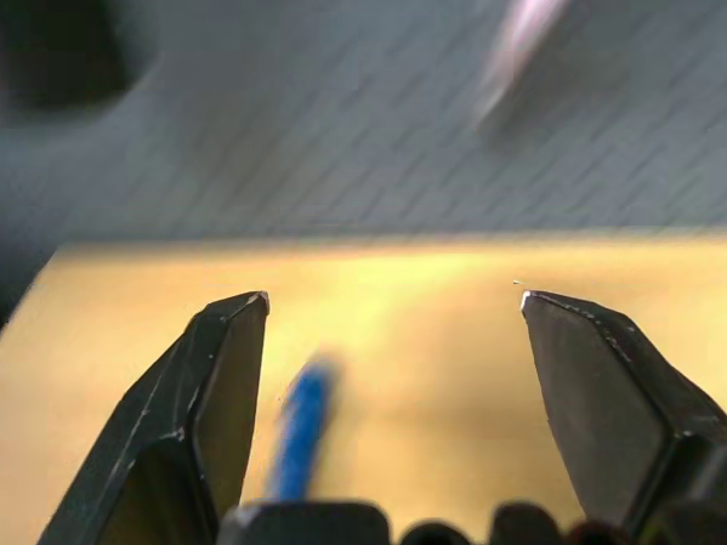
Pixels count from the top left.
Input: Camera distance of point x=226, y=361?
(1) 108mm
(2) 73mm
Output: (2)
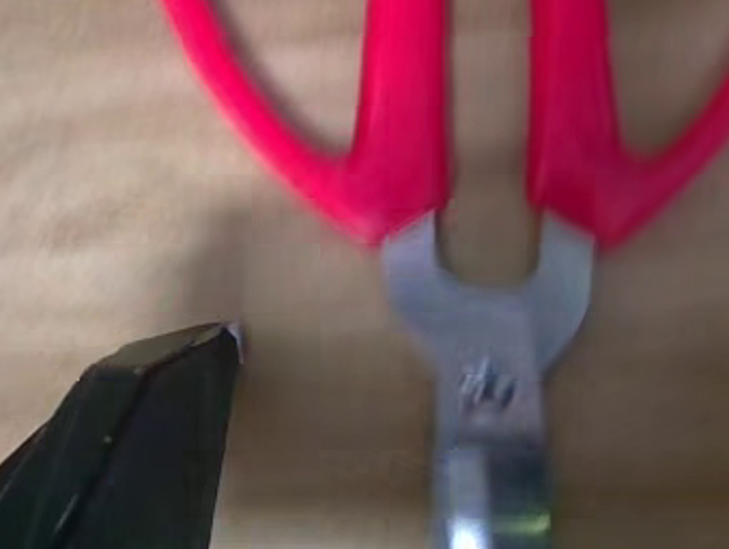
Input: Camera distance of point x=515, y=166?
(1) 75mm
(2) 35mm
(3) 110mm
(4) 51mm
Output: (3)
